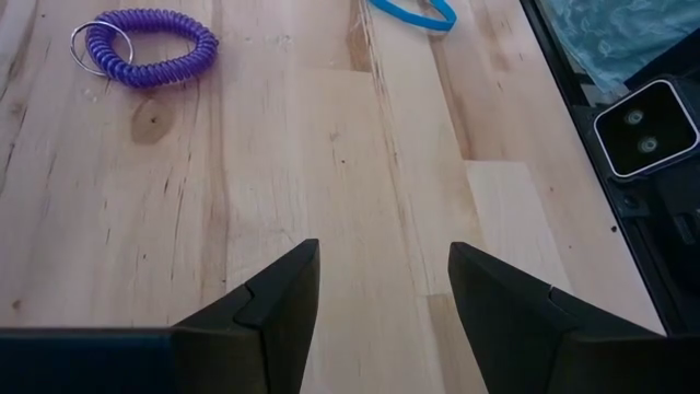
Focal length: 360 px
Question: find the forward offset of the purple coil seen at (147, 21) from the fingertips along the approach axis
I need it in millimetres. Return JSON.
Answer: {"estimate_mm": 94}

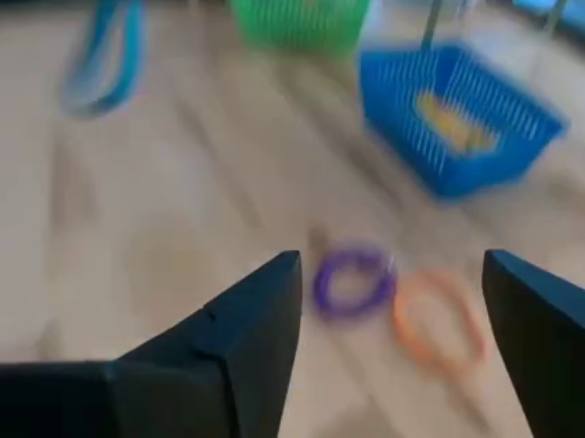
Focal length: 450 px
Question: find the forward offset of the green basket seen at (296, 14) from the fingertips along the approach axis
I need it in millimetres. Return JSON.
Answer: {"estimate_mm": 416}

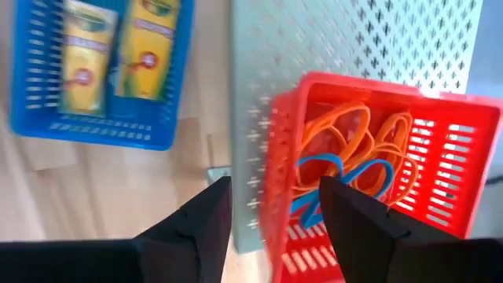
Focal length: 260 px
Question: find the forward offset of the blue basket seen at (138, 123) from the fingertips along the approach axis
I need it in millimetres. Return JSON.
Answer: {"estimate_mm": 132}

